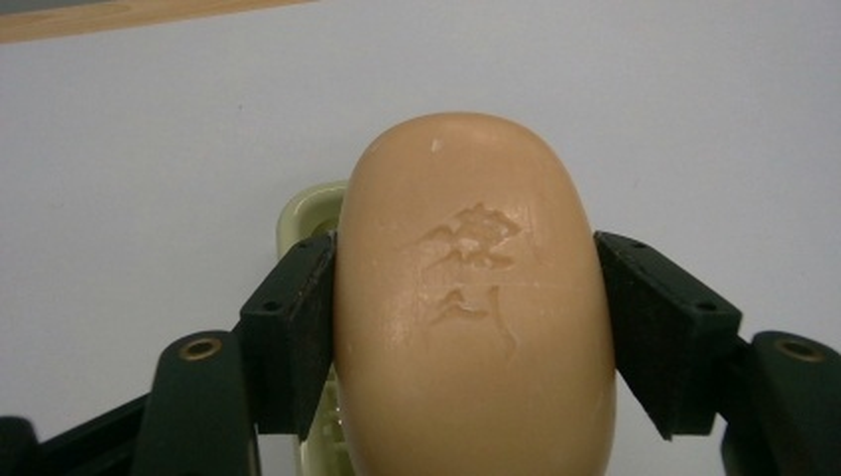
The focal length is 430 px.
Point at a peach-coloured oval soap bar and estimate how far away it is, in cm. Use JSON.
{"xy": [475, 348], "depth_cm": 7.3}
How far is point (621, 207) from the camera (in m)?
0.205
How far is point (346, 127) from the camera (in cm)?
22.7
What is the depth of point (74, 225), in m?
0.192
